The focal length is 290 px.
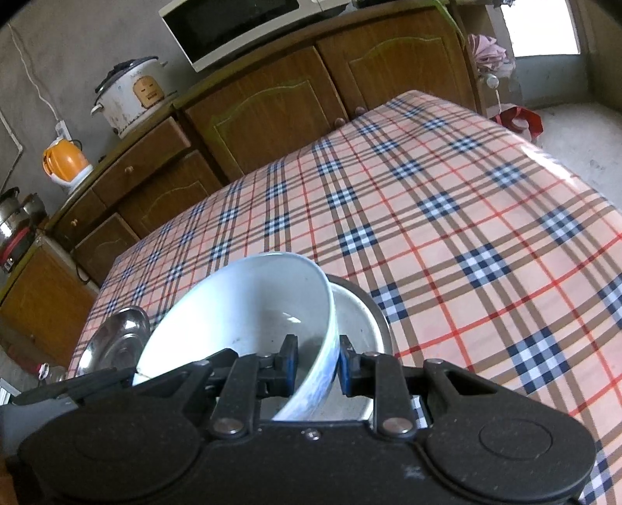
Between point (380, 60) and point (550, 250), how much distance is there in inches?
24.30

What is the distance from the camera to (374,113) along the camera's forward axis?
0.578 meters

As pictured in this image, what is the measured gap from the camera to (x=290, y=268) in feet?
0.519

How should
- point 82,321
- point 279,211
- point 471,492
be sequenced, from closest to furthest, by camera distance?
point 471,492
point 279,211
point 82,321

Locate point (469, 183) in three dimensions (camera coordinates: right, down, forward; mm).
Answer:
(187, -106, 298)

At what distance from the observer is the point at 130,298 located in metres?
0.482

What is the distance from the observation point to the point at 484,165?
0.304 metres

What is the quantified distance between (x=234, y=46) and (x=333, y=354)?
2.634 ft

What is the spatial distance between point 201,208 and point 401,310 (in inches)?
20.24

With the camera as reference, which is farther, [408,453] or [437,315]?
[437,315]

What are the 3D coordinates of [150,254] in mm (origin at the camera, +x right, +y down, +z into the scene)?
(-357, -40, 573)

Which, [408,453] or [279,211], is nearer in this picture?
[408,453]

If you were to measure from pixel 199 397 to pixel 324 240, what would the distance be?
28.5 cm

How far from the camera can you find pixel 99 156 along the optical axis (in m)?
1.071

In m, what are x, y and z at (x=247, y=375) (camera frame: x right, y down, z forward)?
(-0.019, 0.030, 0.080)

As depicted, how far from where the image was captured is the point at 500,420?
0.050m

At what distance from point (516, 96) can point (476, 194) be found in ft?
4.231

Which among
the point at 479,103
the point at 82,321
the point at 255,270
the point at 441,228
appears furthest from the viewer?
the point at 82,321

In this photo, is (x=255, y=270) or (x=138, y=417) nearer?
(x=138, y=417)

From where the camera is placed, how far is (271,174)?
0.545m

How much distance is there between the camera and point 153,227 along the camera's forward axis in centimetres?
85.1

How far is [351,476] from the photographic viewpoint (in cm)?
4.3

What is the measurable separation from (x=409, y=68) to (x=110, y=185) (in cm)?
90.7
